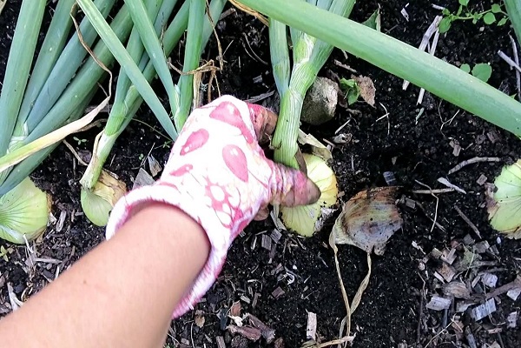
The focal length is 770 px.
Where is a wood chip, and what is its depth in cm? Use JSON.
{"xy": [246, 332], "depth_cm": 74.6}
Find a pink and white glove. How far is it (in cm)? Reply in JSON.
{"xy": [220, 181], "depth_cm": 59.8}
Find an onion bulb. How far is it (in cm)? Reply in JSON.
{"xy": [318, 209], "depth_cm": 70.4}
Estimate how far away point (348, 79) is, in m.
0.733
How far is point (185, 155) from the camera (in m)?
0.612
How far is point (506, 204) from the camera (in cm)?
70.1
